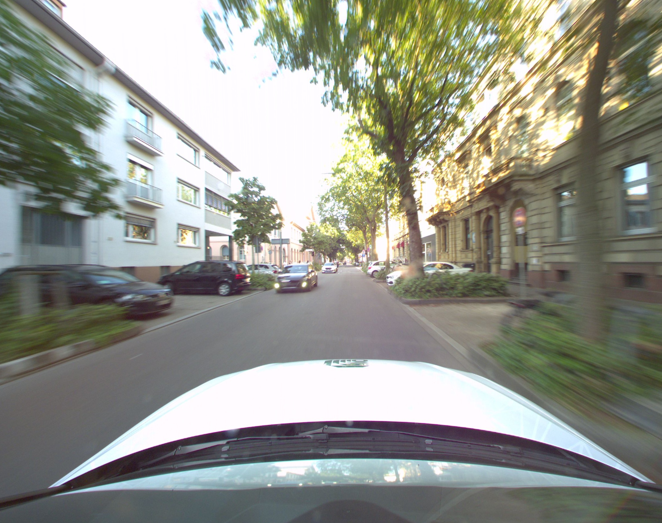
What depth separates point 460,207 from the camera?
63.6 feet

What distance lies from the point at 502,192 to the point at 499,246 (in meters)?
2.85

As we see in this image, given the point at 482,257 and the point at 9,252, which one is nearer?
the point at 9,252

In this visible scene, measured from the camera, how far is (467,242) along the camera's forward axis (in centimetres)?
1933

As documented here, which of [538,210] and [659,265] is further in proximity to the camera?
[538,210]

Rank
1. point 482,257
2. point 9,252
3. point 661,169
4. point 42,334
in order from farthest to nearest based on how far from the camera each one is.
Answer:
point 482,257 > point 9,252 > point 661,169 > point 42,334

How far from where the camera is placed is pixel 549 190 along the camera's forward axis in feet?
34.9

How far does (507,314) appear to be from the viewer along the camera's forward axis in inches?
149

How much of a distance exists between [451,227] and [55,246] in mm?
23755

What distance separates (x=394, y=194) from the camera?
35.8 ft

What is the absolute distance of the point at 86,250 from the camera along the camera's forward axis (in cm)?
1231

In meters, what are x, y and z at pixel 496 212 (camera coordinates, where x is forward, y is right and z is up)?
(14.37, 9.18, 2.66)

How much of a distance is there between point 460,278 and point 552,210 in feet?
15.8

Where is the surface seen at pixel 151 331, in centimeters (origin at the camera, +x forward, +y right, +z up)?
(652, -419, -163)

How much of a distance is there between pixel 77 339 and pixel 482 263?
18.2 meters

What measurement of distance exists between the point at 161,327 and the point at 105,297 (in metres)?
1.64

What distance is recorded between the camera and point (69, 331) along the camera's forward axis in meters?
5.18

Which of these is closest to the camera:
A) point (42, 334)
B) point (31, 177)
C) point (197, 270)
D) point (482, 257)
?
point (42, 334)

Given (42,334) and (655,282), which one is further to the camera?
(655,282)

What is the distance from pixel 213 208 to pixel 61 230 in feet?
38.2

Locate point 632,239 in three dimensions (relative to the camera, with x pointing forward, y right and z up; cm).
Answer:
(740, 880, 63)

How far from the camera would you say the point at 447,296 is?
9095 millimetres

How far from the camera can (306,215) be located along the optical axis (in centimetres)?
6769
